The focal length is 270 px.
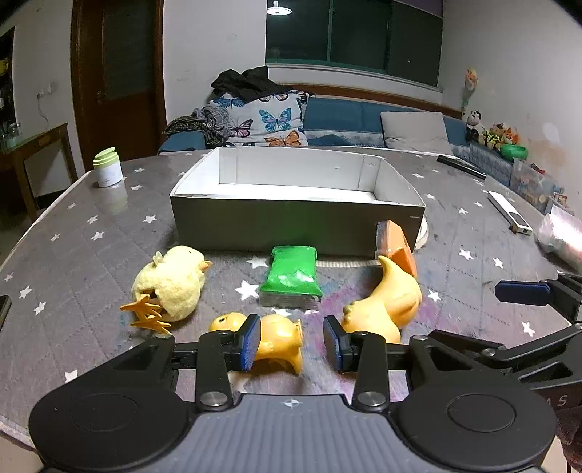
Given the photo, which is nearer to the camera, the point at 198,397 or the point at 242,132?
the point at 198,397

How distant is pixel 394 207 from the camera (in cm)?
26.6

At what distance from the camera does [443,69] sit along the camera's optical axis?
2.21 meters

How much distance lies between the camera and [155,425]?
45 mm

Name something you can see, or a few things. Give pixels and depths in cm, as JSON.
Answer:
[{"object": "green packet", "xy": [293, 273], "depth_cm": 24.5}, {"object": "black remote", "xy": [460, 166], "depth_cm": 65.2}, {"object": "small yellow duck", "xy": [276, 338], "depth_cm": 17.8}, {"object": "green-lidded jar", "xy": [107, 167], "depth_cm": 45.5}, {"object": "orange block", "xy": [398, 247], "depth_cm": 23.6}, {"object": "open grey box", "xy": [291, 218], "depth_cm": 27.4}]

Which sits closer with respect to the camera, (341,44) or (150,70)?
(150,70)

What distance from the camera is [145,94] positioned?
5.588ft

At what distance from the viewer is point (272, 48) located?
2048 mm

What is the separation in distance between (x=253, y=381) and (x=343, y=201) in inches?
7.25

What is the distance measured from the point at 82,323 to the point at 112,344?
5.2cm

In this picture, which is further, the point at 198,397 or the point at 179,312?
the point at 179,312

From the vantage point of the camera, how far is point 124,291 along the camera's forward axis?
245 millimetres

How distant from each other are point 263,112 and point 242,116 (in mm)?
135

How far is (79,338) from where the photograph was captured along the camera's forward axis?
19.1cm

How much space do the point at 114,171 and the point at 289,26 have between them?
2.53 meters

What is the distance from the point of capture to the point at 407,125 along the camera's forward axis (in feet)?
6.00

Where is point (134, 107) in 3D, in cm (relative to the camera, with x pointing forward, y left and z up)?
(174.1, 135.0, 126.2)

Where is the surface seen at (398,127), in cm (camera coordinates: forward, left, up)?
(184.4, -83.3, 101.5)
